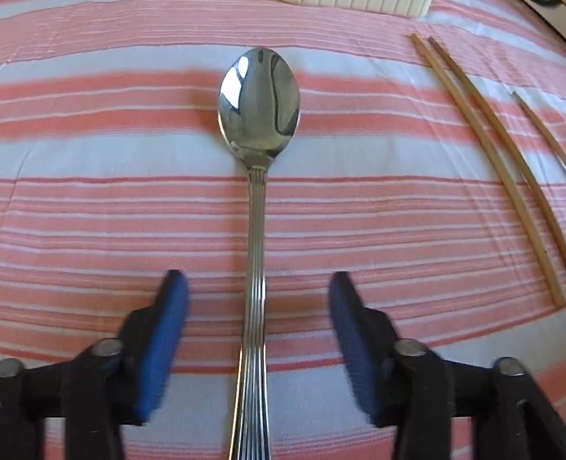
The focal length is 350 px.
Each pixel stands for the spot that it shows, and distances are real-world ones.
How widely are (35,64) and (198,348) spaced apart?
20.8cm

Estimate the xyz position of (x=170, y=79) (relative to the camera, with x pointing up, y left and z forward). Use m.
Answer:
(0.085, 0.063, 0.181)

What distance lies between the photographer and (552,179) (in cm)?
19.6

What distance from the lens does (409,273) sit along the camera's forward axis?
0.472ft

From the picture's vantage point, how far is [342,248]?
14.5cm

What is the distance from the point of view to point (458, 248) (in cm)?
15.4

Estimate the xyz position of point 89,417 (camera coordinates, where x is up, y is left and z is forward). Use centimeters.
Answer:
(-3.8, 3.6, 5.4)

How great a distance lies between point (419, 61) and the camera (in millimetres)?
235

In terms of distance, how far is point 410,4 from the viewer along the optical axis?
0.261 metres

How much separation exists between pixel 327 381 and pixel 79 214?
11.9 centimetres

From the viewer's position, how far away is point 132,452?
0.093m

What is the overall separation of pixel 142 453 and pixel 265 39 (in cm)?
23.9

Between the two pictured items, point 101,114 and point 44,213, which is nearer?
point 44,213

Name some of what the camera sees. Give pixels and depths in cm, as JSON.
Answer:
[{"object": "steel spoon", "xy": [255, 177], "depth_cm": 15.4}]

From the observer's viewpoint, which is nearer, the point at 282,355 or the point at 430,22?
the point at 282,355

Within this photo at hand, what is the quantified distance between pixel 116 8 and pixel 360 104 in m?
0.203

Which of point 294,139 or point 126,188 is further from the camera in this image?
point 294,139

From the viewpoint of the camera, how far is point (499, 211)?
0.170 meters
